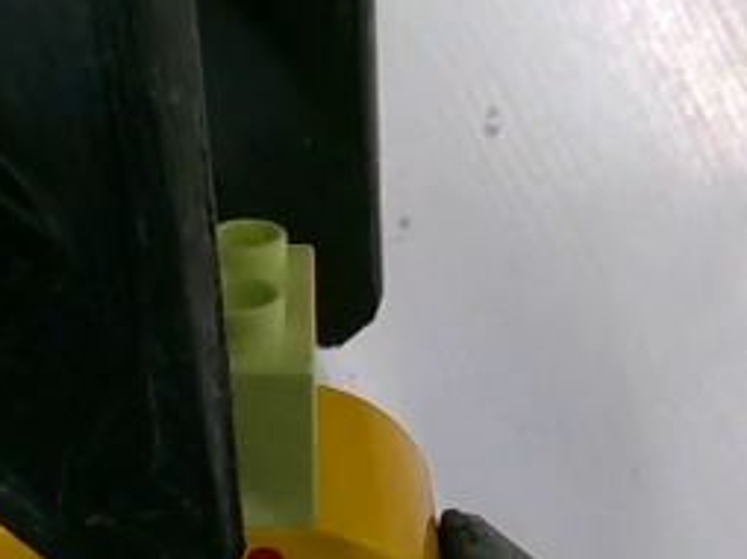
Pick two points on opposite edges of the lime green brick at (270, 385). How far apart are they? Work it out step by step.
Actual size ~ 3.3 cm
Opposite edges: (264, 220), (275, 523)
Size in pixels = sqrt((275 - 264)**2 + (523 - 220)**2) = 303 px
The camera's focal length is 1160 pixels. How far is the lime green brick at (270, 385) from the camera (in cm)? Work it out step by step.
Depth = focal length * actual size / size in pixels = 1160 * 3.3 / 303 = 12.6 cm
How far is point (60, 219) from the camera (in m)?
0.087
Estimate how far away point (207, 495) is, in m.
0.096
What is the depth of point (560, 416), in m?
0.340
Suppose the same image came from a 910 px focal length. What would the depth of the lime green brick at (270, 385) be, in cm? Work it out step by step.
Depth = focal length * actual size / size in pixels = 910 * 3.3 / 303 = 9.9 cm
